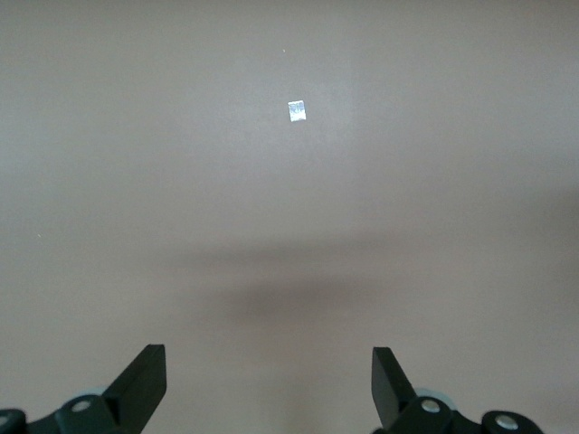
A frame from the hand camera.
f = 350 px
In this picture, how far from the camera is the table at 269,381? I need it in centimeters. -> About 62.5 cm
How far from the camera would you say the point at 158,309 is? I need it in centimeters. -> About 60.5 cm
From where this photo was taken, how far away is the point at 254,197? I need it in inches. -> About 22.7 in
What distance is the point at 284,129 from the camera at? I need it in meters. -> About 0.560 m
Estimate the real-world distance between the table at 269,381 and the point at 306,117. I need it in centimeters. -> About 46.2 cm
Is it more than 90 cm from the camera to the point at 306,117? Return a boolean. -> False
